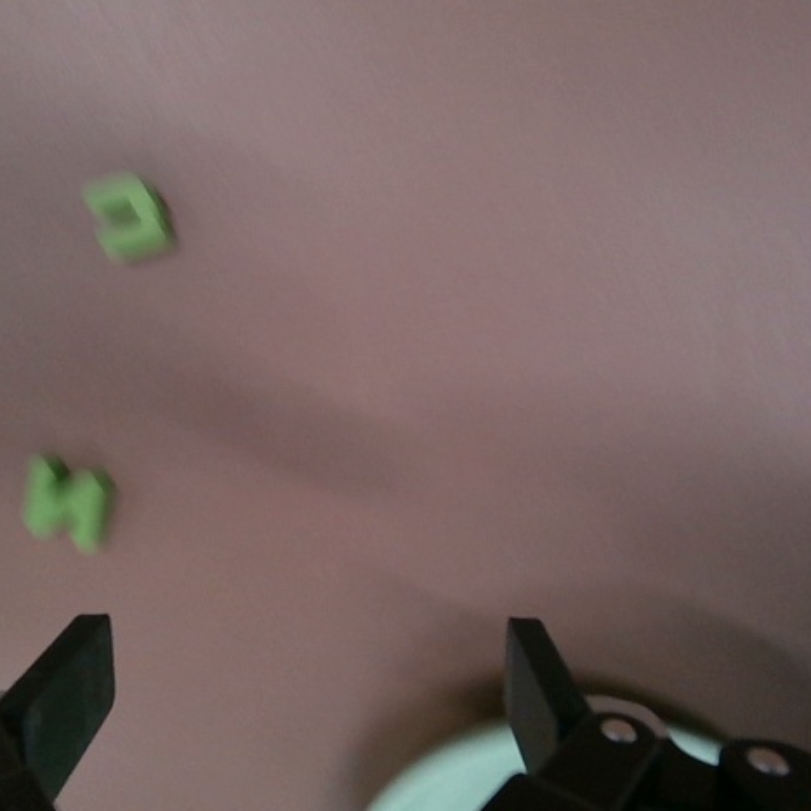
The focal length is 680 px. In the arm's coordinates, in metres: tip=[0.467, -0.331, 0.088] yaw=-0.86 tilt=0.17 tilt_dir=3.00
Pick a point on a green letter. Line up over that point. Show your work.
Green letter: at (61, 499)
Where the gripper would land: (357, 513)
Error right in the picture: about -0.118 m
Error up in the picture: about 0.004 m
Picture right, in the arm's axes = (cos(yaw), sin(yaw)) = (cos(-0.86), sin(-0.86)) = (0.652, -0.758)
Picture up, in the arm's axes = (-sin(yaw), cos(yaw)) = (0.758, 0.652)
Move = error right * picture right + error up * picture up = -0.118 * (0.652, -0.758) + 0.004 * (0.758, 0.652) = (-0.074, 0.092) m
New position = tip + move = (0.467, -0.331) + (-0.074, 0.092) = (0.393, -0.239) m
Distance to move = sqrt((-0.074)^2 + 0.092^2) = 0.118 m
Lined up to begin with (within 0.02 m)? 0.118 >= 0.02, so no
